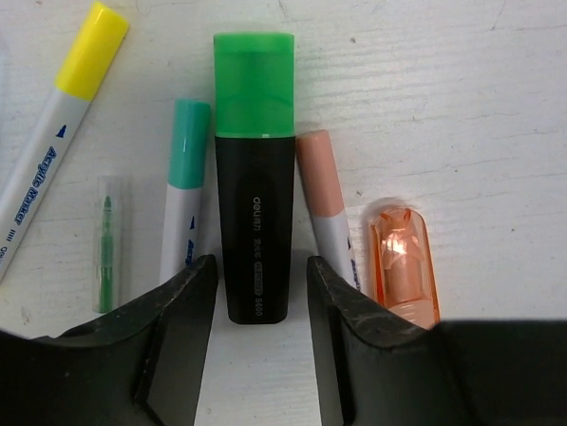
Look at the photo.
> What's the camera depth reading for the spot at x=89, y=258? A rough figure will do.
about 15 cm
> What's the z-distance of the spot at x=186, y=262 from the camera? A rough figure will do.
about 14 cm
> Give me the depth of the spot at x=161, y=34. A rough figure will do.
about 13 cm
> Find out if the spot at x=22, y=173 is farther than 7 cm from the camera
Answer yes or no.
yes
